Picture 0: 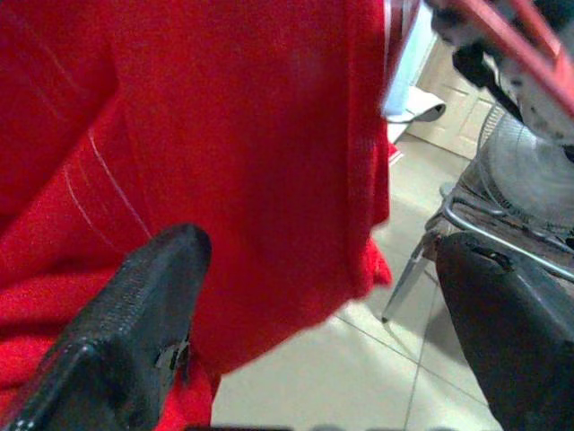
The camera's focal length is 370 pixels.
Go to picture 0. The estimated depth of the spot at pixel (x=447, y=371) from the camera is 0.929 metres.
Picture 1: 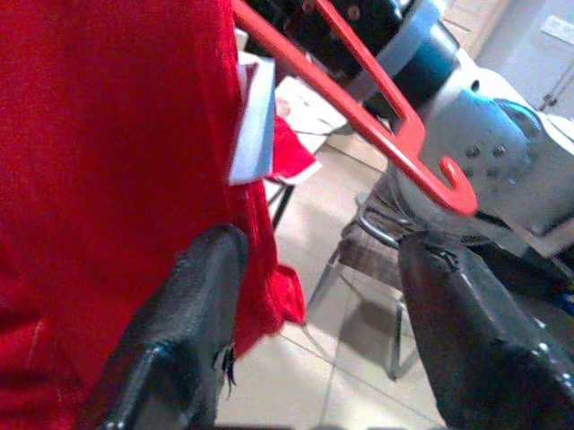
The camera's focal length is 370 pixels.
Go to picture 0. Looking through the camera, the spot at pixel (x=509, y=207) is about 0.895 metres away.
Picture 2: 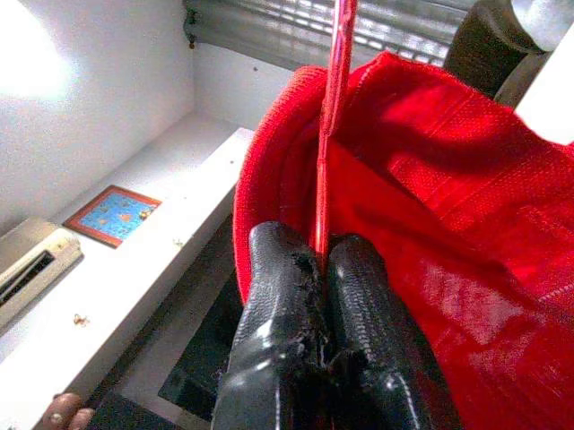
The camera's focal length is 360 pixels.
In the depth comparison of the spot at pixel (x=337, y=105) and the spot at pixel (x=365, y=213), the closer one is the spot at pixel (x=337, y=105).
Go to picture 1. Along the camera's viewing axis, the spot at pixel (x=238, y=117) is 0.088 metres out.
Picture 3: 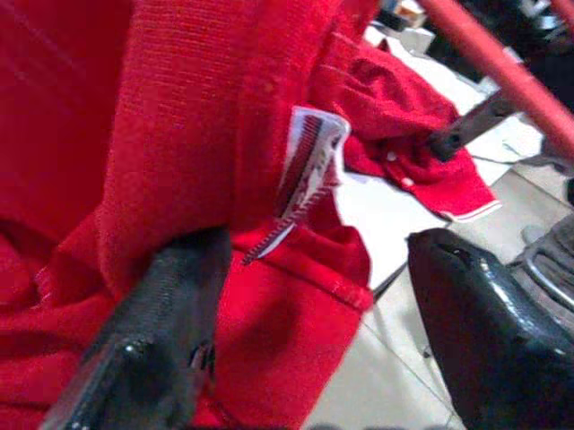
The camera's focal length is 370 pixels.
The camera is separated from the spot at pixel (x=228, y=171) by 0.076 metres.
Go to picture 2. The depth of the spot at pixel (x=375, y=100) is 0.124 metres.
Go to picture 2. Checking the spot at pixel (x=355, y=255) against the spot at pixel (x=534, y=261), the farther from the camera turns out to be the spot at pixel (x=534, y=261).
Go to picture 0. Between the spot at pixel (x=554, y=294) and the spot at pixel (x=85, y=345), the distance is 0.082 metres.
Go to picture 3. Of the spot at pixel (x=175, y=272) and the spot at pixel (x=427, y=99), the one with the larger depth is the spot at pixel (x=427, y=99).
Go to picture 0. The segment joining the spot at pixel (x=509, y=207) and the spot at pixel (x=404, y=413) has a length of 0.555 metres.
